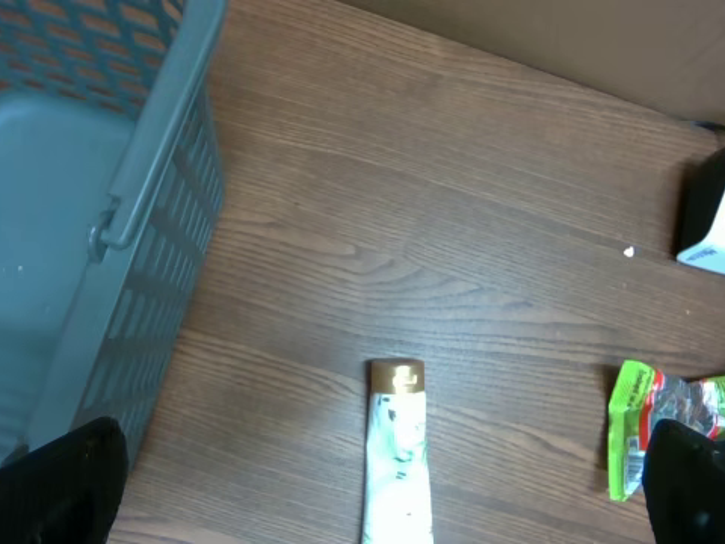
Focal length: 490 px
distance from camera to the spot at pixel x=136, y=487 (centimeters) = 43
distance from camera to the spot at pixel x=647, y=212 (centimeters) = 52
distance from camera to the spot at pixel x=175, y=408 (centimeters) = 44
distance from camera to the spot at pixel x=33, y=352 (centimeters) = 44
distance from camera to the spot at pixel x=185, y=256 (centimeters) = 38
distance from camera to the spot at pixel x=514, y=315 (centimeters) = 49
